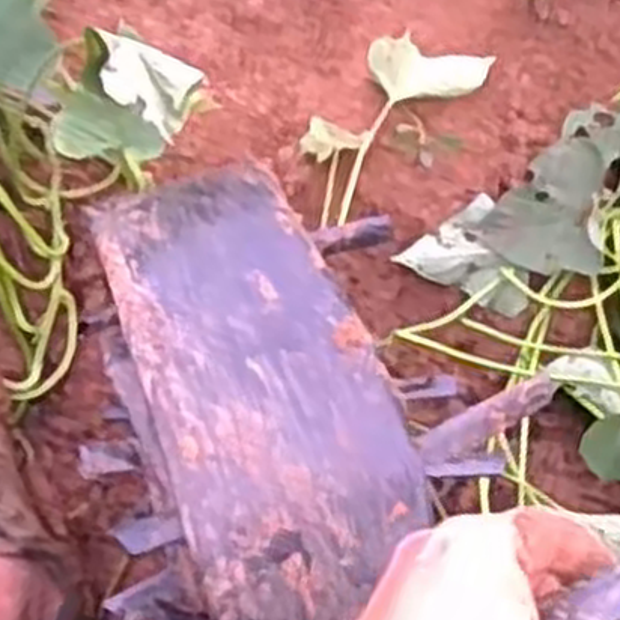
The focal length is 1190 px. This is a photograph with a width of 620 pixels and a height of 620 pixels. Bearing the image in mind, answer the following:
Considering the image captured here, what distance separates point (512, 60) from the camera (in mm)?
1003

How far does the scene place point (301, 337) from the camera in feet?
1.946

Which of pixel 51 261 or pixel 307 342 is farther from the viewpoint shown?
pixel 51 261

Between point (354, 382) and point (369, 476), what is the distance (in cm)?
4.8

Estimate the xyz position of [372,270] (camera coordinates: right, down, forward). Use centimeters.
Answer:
(5.1, -3.3, 97.5)

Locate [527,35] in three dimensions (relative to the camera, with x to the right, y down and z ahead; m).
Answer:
(0.185, -0.234, 0.998)

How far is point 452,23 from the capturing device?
995 millimetres

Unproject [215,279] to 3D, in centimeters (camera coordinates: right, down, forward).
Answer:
(-4.9, -1.6, 63.0)

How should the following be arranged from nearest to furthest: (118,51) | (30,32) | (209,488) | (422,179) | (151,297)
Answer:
(209,488) < (151,297) < (118,51) < (30,32) < (422,179)

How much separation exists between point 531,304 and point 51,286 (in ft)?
1.245

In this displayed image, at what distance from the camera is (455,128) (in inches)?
38.19

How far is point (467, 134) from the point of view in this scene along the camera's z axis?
0.970 m

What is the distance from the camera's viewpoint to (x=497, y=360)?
0.985 metres

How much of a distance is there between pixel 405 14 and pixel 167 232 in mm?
410

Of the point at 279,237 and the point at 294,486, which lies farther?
the point at 279,237

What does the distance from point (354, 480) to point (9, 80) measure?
1.403ft

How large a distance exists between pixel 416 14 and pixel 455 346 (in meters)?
0.281

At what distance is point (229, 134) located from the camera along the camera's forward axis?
97.8cm

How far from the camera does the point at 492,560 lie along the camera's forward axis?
0.378 meters

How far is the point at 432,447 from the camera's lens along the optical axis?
0.699m

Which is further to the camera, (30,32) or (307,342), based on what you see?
(30,32)

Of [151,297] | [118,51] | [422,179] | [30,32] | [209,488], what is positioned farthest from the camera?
[422,179]

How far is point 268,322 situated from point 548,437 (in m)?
0.432
